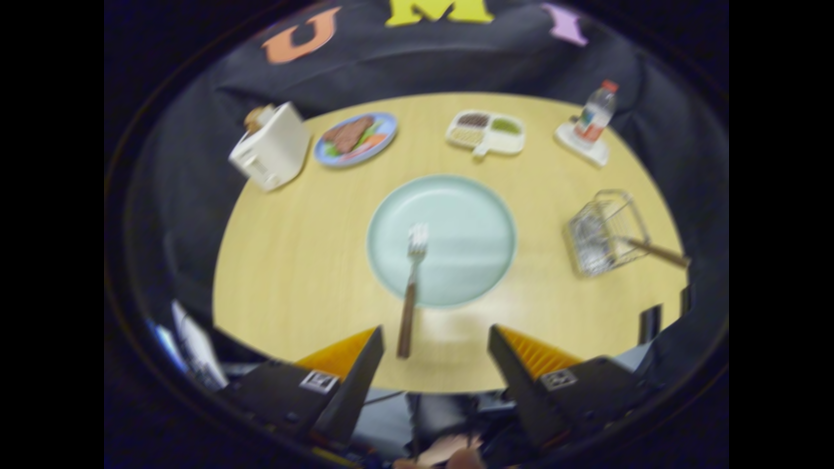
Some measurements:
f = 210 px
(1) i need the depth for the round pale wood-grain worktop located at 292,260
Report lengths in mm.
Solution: 314 millimeters
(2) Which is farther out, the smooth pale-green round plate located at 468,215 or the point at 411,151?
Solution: The point at 411,151
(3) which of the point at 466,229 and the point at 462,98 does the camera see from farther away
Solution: The point at 462,98
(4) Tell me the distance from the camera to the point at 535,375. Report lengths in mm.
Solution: 63 millimeters
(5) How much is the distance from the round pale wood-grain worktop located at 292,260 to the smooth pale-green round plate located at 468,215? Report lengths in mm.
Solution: 302 millimeters
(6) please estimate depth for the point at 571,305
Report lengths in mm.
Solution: 212 millimeters
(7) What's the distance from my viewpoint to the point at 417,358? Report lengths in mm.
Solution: 218 millimeters
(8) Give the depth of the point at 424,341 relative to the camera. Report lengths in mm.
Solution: 229 millimeters
